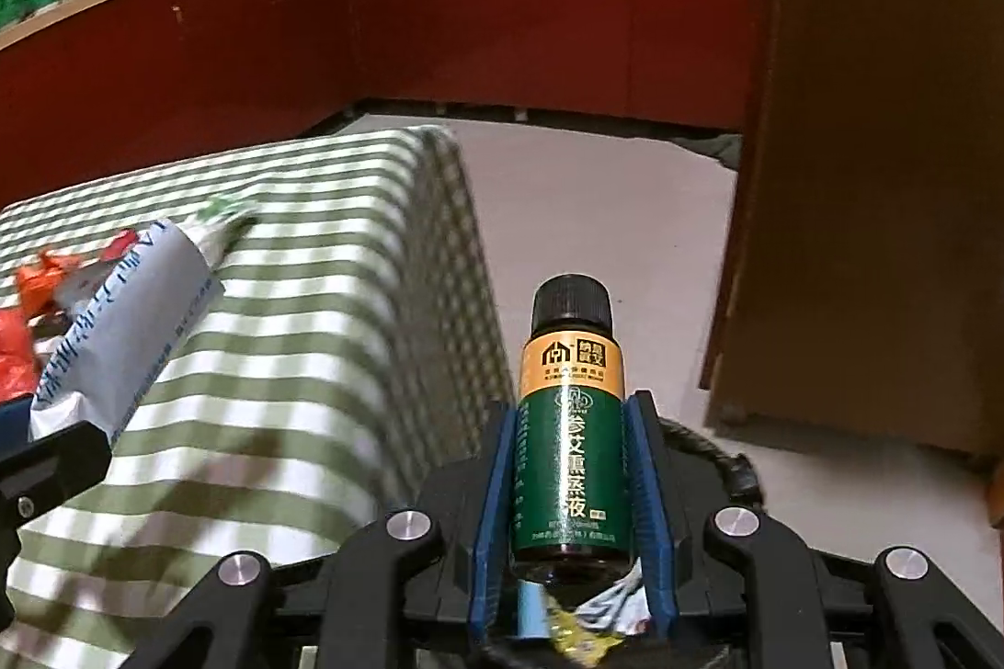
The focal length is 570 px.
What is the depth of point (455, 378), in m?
0.514
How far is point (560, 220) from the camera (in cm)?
140.5
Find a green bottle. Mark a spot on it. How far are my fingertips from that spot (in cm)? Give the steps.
Where the fingertips would meet: pixel (574, 435), depth: about 12.9 cm
Green bottle: pixel (569, 487), depth: about 9.8 cm
Forward = object depth - fingertip depth = 9.8 - 12.9 = -3.1 cm
Right of the fingertips: about -0.1 cm
Down from the fingertips: about 0.1 cm
Total distance = sqrt(forward^2 + right^2 + down^2) = sqrt((-3.1)^2 + (-0.1)^2 + 0.1^2) = 3.1 cm
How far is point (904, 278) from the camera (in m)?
0.605
